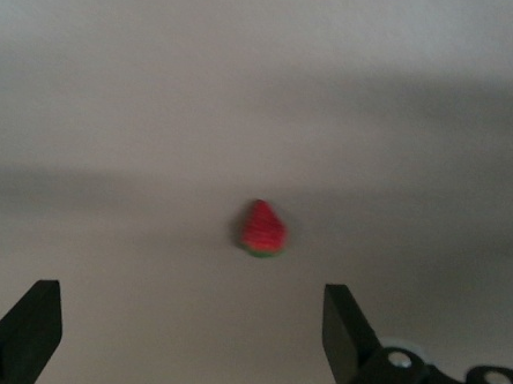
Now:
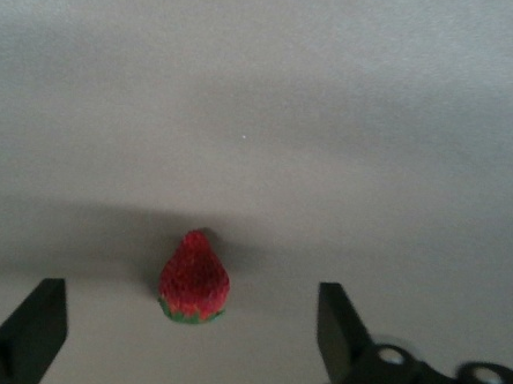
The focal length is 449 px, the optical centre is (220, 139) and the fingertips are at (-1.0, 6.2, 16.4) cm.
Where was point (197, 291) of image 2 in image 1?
[266, 235]
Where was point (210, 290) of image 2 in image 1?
[274, 234]
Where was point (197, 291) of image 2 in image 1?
[266, 235]
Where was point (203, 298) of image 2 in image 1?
[271, 239]
